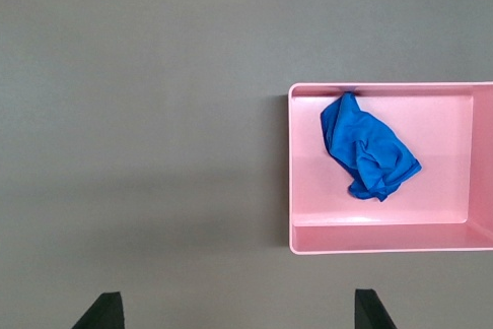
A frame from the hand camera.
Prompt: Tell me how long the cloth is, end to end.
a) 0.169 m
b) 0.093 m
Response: a

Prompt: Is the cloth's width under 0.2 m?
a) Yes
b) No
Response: a

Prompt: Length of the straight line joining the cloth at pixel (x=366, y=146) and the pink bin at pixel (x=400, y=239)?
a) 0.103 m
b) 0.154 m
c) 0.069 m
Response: b

